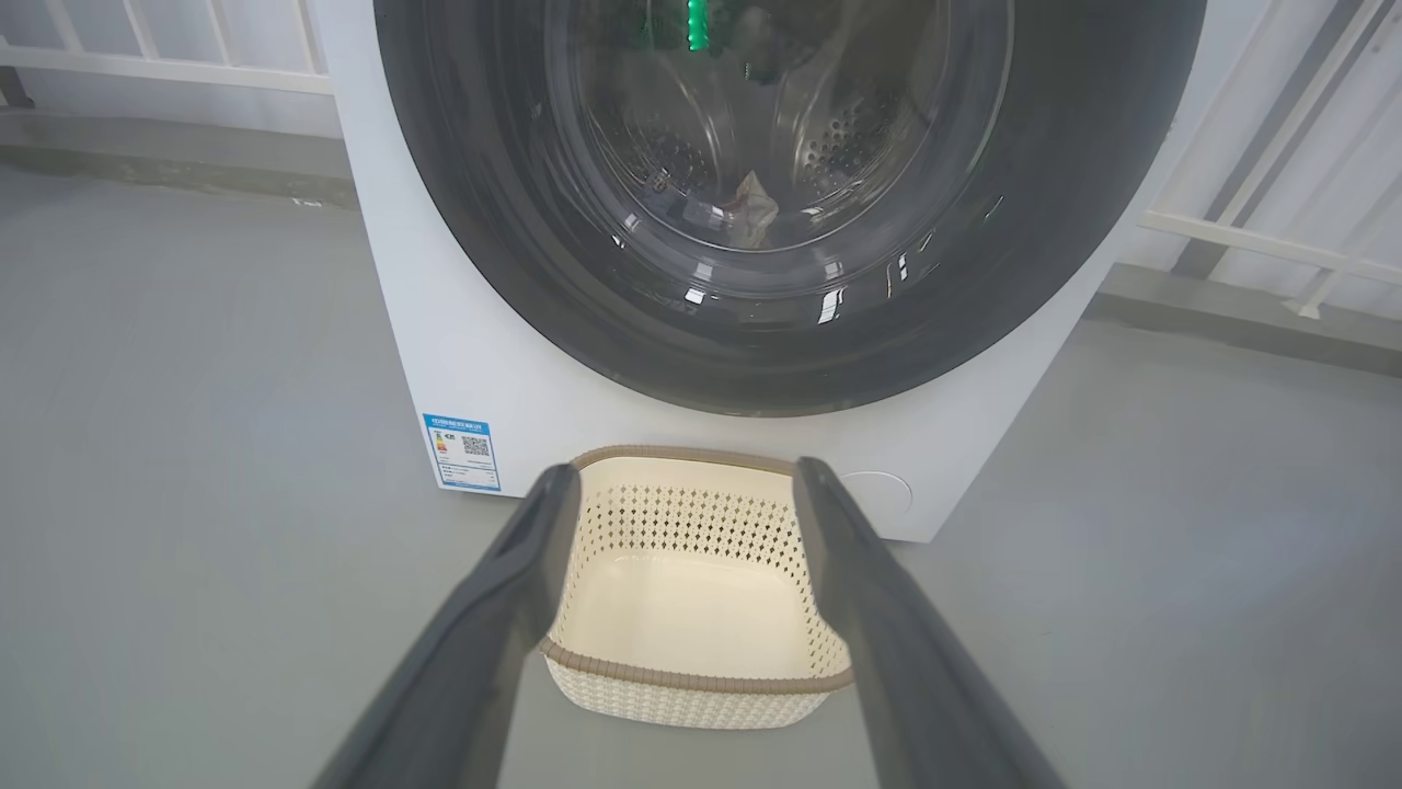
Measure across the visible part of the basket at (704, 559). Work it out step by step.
Actual span: about 22.9 cm
Opposite edges: (691, 727), (714, 451)
Apparent span = sqrt((714 - 691)^2 + (727 - 451)^2) = 277 px
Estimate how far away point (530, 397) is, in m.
0.49
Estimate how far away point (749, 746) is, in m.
0.44
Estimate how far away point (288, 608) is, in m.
0.48
